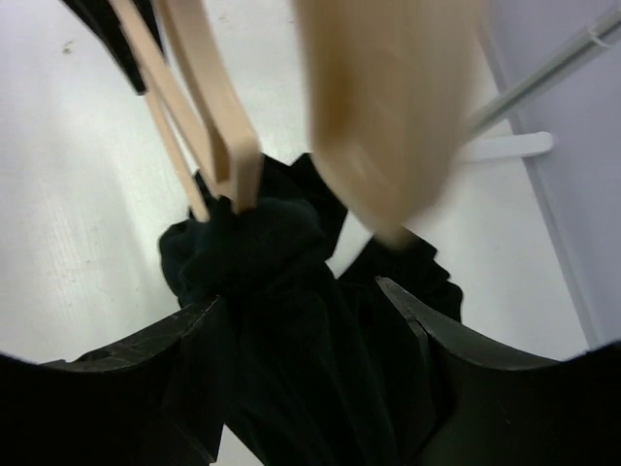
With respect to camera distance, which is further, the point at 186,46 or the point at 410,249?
the point at 410,249

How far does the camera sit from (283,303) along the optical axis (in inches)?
5.65

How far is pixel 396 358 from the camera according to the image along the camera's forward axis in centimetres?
10.6

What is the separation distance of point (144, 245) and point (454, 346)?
0.407 m

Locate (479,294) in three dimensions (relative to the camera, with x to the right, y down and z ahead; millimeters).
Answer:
(231, 85, 510)

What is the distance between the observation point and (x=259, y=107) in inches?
18.92

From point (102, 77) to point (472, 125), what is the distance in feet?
1.401

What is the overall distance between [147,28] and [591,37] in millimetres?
309

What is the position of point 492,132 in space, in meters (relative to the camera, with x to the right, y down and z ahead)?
(0.269, -0.144, 0.552)

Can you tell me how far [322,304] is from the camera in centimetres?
15.4

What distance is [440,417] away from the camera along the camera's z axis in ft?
0.229

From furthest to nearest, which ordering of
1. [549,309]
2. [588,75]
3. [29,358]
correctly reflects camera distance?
[549,309] > [588,75] > [29,358]

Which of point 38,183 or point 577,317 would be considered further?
point 577,317

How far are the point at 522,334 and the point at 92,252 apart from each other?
21.56 inches

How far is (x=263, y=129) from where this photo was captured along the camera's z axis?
0.477 metres

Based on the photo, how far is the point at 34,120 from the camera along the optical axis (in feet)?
1.374

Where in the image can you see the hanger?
(209, 107)

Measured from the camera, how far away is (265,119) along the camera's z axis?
480 mm
